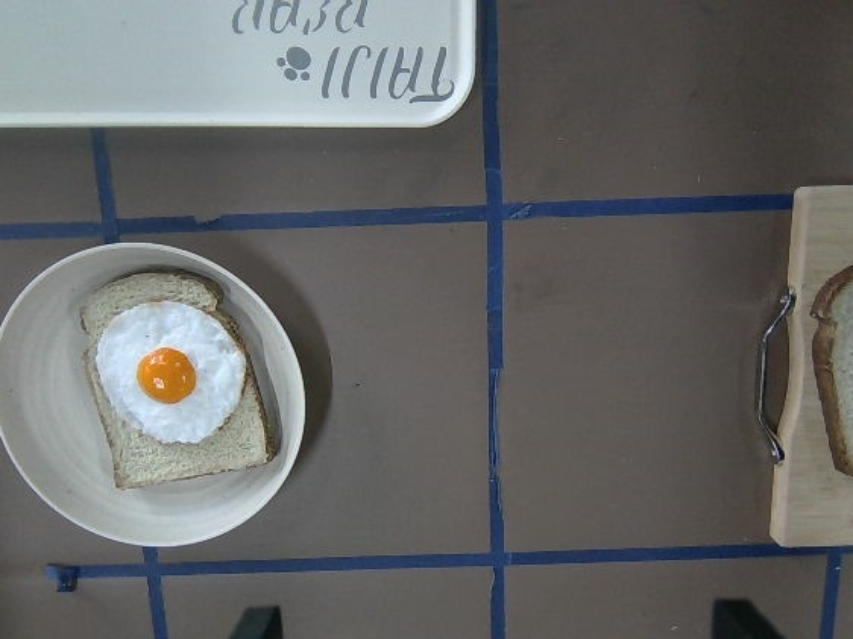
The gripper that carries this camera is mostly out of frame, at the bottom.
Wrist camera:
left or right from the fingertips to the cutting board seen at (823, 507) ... right
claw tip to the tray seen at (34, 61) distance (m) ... 0.440
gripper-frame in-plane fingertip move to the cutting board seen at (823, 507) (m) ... 0.244 to the right, 0.072 down
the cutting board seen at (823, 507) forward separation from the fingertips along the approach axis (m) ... 0.306
